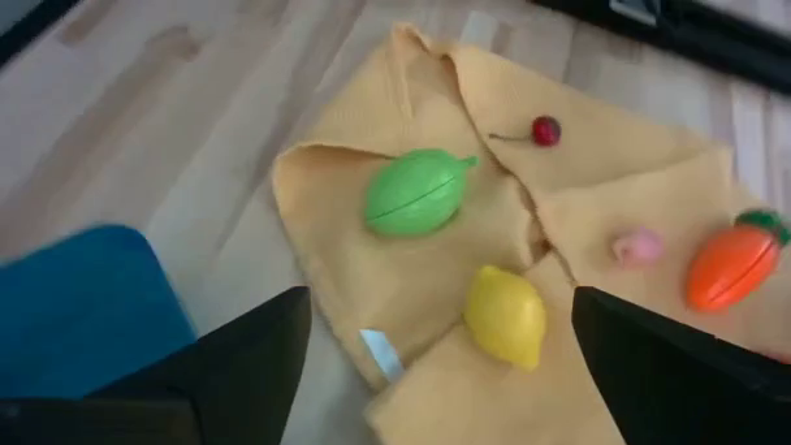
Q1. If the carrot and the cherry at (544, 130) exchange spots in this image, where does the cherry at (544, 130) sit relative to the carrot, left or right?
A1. right

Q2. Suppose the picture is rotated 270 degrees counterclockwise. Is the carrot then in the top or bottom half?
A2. bottom

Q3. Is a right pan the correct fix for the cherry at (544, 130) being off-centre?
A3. yes

